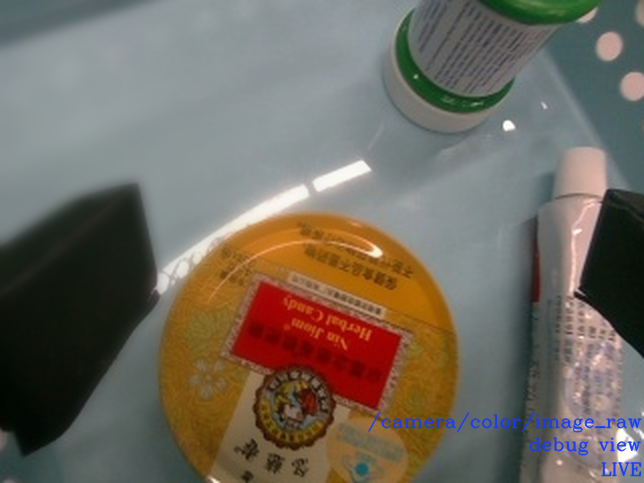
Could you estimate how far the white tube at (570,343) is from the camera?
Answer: about 112mm
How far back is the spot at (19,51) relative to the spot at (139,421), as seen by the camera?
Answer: about 21mm
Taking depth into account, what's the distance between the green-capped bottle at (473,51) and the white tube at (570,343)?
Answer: about 80mm
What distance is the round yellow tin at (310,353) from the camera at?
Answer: about 102mm
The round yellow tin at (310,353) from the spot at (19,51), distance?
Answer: about 132mm
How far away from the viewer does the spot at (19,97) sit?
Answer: about 137mm
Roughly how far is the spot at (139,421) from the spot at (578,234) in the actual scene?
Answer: about 130mm
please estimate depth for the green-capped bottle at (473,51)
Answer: about 108mm
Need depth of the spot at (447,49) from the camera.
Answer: about 112mm
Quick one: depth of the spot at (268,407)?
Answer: about 99mm
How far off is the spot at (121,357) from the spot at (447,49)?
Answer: about 121mm
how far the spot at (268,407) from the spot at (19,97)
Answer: about 121mm
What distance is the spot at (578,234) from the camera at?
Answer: about 118mm
